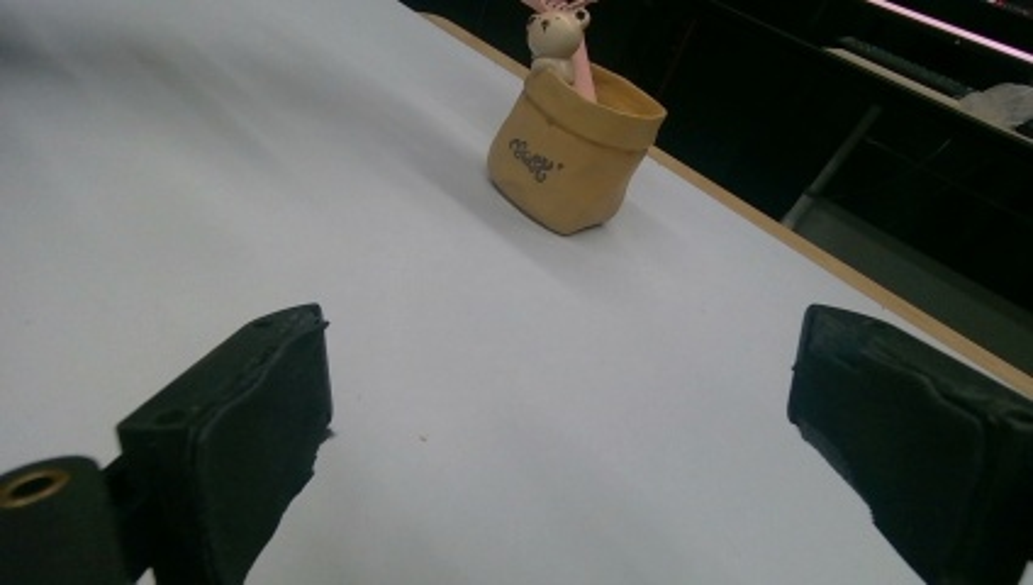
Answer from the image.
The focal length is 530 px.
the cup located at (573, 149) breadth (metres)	0.076
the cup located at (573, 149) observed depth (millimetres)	276
